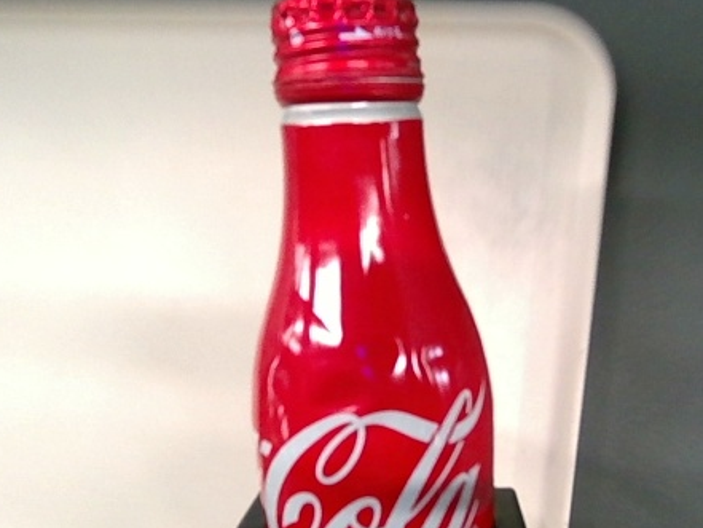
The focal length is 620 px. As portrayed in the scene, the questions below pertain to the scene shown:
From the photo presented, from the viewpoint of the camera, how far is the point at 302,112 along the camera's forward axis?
0.11 meters

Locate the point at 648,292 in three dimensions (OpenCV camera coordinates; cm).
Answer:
(12.3, 1.2, 24.4)

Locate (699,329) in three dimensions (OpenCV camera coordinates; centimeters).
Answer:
(14.3, 2.7, 23.8)

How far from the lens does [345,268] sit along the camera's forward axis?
109 mm

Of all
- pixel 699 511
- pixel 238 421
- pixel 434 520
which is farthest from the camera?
pixel 238 421

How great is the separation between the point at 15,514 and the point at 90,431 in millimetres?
64

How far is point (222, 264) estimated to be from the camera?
0.29 metres

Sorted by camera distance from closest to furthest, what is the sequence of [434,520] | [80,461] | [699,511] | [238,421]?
[434,520], [699,511], [238,421], [80,461]

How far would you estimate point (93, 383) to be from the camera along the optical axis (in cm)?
31.2

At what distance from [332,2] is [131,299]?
0.762 feet

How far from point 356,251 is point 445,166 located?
16.8cm

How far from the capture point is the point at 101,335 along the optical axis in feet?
1.02

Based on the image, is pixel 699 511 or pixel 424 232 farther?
pixel 699 511

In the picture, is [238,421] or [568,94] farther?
[238,421]

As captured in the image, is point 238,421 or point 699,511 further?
point 238,421

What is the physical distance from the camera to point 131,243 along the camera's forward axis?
0.31 metres

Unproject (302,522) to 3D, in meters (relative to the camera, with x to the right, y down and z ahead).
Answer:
(-0.009, 0.048, 0.113)

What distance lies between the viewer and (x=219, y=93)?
29.6cm

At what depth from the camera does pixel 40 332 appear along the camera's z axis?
0.32m

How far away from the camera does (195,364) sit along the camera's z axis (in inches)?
11.74

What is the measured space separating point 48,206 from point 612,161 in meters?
0.27

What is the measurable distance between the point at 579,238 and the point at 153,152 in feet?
0.65
